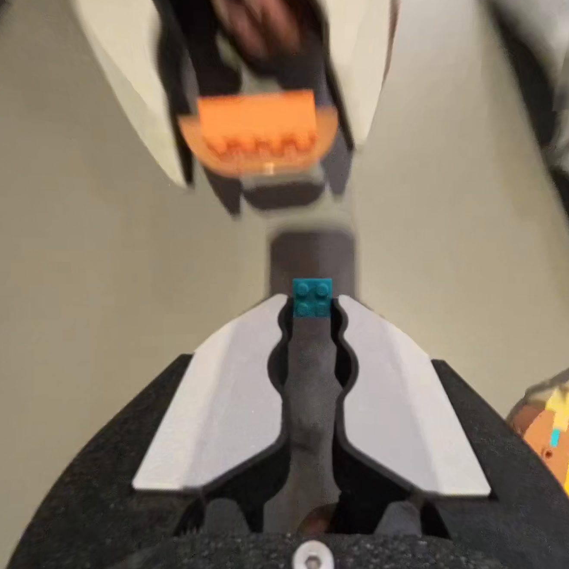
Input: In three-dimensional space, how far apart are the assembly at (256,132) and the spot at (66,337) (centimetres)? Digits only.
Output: 17.2
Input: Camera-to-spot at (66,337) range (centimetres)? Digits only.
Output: 20.7
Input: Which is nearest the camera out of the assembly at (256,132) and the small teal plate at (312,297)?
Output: assembly
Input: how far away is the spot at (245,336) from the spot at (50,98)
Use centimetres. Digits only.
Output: 21.7
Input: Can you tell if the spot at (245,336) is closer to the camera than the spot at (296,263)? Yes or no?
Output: yes
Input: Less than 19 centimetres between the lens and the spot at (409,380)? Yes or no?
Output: yes
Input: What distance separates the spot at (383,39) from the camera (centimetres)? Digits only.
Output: 10.3
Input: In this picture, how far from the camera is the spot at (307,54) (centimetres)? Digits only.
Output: 21.1
